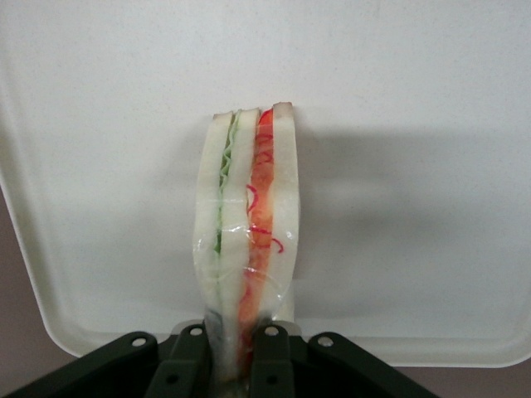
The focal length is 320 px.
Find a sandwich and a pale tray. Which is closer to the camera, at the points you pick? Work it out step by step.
Sandwich: at (247, 235), depth ≈ 13.7 cm
Pale tray: at (415, 125), depth ≈ 19.5 cm
Comparison: 13.7 < 19.5
Answer: sandwich
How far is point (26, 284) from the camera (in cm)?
24.8
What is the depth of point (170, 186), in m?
0.214
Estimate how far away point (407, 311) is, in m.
0.243
